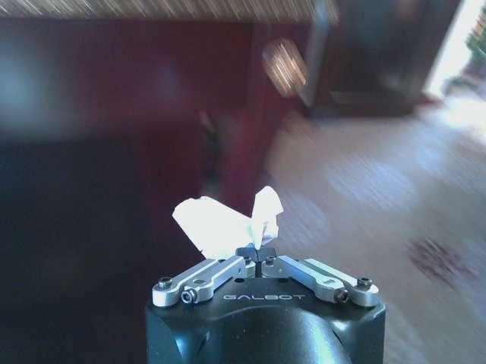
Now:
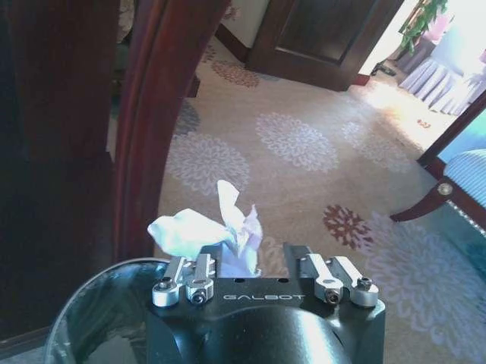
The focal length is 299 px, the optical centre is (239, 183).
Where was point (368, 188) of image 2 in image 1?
[456, 215]
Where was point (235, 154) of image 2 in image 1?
[307, 203]
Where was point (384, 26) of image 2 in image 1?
[441, 48]
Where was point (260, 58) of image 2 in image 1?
[319, 107]
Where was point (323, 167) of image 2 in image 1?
[400, 200]
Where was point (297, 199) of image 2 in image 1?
[376, 237]
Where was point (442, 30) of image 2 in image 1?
out of view
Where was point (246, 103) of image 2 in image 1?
[312, 152]
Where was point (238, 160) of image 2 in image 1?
[312, 208]
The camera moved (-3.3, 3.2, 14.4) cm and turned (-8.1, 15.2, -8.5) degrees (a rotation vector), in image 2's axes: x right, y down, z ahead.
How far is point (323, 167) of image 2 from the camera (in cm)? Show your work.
Match in image 1: (400, 200)
Lens distortion: small
Without the rotation = (400, 200) rotated by (8.1, -15.2, 8.5) degrees = (308, 174)
Disparity in x = 308 - 323 = -15 px
Pixels from centre = 308 - 239 = 69 px
Depth = (focal length * move right - pixels from centre * move ahead) / disparity = (299 * (-3.3) - 69 * 14.4) / (-15) = (-986.7 - 993.6) / (-15) = -1980.3 / (-15) = 132.0 cm
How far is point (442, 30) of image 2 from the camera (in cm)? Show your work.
Match in image 1: out of view, so can't triangulate
Depth: about 290.9 cm
